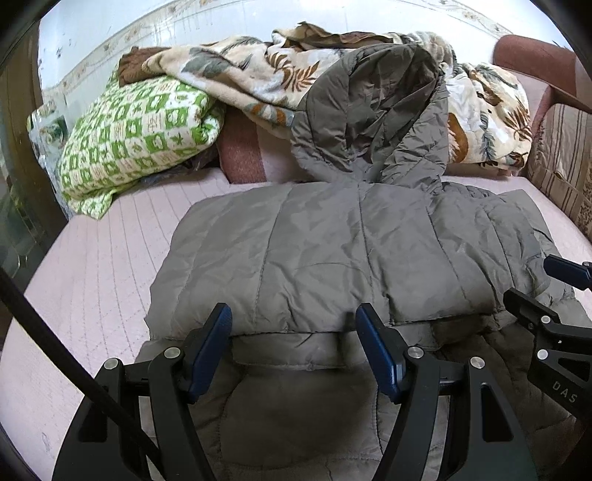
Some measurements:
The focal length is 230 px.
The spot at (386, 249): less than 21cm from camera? yes
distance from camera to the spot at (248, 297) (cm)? I'd estimate 14.0cm.
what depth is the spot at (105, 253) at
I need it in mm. It's about 291mm away.
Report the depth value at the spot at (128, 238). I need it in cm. 31.3cm.
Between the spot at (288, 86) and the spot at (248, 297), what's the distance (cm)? Around 37.7cm.
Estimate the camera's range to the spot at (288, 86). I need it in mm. The camera is 337mm from the spot at (288, 86).
